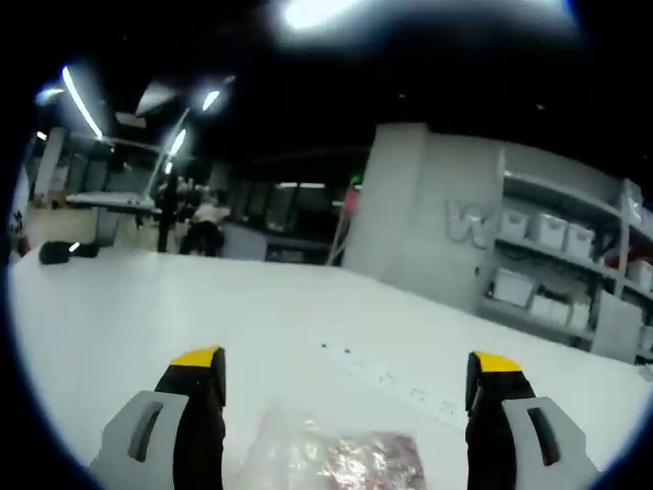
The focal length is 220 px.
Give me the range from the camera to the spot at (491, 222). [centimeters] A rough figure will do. Depth: 204 cm.
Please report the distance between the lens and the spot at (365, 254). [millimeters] Looks like 2677 mm.
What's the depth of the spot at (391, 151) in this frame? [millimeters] Close to 2603 mm.
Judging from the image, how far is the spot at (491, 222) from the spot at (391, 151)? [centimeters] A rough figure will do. They're about 156 cm apart.
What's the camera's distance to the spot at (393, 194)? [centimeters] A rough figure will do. Somewhere near 255 cm.
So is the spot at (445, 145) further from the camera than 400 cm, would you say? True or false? false
